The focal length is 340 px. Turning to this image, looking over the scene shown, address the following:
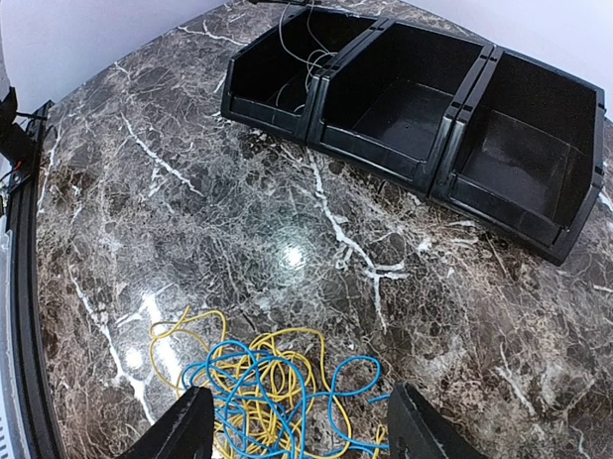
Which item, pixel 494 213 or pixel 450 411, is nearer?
pixel 450 411

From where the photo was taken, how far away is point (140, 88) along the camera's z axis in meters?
0.500

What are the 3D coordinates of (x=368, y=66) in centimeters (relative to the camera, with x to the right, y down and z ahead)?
(6.3, -16.4, 31.3)

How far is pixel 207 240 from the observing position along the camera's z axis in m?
0.305

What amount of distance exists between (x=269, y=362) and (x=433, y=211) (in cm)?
18.2

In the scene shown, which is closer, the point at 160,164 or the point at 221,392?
the point at 221,392

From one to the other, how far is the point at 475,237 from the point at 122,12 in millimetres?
790

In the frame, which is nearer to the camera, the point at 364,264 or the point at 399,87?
the point at 364,264

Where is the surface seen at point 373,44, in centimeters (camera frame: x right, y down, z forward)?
(6.8, -18.6, 30.2)

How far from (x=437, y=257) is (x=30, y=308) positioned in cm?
44.0

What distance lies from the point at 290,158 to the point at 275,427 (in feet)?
0.814

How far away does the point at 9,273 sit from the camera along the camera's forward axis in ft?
1.108

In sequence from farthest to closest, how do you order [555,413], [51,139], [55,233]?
[51,139] > [55,233] > [555,413]

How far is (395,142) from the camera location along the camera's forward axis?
0.323 m

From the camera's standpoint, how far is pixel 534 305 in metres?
0.220

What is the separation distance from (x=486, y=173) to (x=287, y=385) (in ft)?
0.824

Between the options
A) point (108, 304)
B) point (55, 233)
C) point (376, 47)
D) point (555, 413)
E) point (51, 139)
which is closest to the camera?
point (555, 413)

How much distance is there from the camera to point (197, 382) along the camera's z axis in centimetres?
23.7

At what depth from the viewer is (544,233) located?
0.689ft

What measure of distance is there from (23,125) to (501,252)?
0.922m

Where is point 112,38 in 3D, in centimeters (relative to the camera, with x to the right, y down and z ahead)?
(-43.2, -43.1, 59.3)

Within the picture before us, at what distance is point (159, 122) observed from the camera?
42.7 centimetres

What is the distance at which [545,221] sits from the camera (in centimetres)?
20.8
